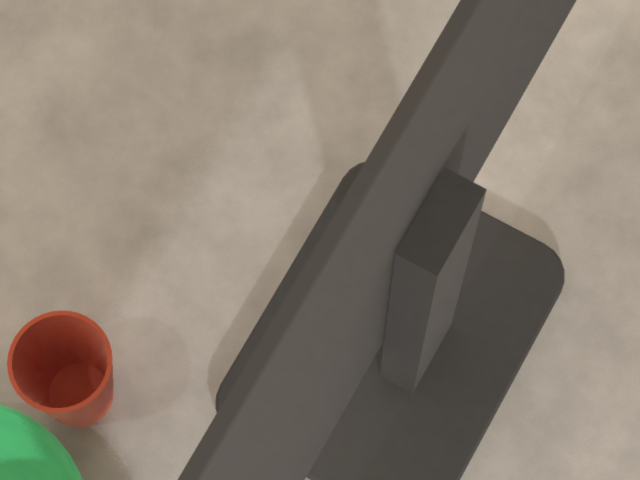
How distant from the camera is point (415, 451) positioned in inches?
44.77

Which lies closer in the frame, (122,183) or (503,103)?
(503,103)

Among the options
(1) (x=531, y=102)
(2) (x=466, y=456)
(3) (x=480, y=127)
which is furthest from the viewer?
(1) (x=531, y=102)

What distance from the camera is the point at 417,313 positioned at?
0.973 m

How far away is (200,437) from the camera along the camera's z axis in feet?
3.775

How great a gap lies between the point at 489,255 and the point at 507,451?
13.4 centimetres

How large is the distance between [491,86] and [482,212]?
259 mm

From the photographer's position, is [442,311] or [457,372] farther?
[457,372]

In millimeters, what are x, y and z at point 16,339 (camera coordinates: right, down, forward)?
(-190, 62, 1078)

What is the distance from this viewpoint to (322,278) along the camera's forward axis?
71.7cm

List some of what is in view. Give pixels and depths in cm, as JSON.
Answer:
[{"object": "cup", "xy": [63, 367], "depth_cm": 116.0}]

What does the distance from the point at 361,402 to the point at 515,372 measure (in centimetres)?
10.5

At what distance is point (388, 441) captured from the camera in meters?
1.139

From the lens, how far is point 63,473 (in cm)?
110.8

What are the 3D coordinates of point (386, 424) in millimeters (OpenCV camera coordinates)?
(44, 122, 1143)

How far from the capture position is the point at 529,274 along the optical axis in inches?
46.25

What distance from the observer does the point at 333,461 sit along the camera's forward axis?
3.724 ft

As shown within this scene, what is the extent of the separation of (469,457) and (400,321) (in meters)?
0.169
